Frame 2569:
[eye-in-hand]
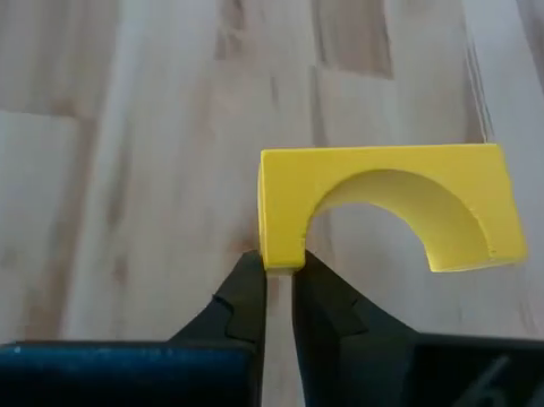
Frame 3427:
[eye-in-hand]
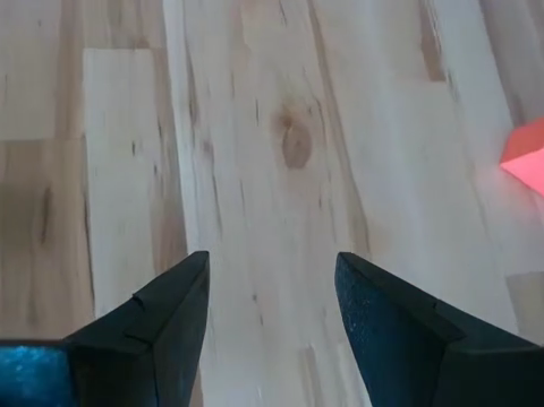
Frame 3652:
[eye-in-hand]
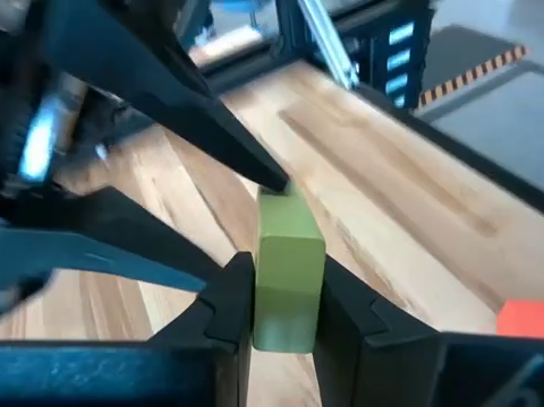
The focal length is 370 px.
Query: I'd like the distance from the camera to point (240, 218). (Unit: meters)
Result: Around 0.348 meters.
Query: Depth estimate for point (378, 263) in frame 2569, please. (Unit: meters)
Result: Around 0.147 meters.
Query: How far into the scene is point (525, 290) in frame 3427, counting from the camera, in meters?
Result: It's roughly 0.223 meters from the lens.
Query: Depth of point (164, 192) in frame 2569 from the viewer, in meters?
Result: Somewhere near 0.136 meters.
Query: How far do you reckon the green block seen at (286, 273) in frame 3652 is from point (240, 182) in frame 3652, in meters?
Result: 0.307 meters
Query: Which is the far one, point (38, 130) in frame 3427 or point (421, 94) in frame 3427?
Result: Probably point (421, 94) in frame 3427.
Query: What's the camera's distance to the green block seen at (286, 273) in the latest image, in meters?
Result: About 0.081 meters from the camera.
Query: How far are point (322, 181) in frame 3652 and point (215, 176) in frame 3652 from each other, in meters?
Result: Somewhere around 0.114 meters.
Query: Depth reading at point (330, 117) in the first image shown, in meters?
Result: Maybe 0.166 meters.
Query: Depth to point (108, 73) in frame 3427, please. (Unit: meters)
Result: That's 0.184 meters.
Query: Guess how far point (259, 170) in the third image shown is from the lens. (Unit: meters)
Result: About 0.121 meters from the camera.
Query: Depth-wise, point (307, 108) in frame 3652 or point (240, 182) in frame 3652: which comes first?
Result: The nearer one is point (240, 182) in frame 3652.
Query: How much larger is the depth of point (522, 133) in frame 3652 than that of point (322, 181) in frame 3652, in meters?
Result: 1.249 meters more distance.
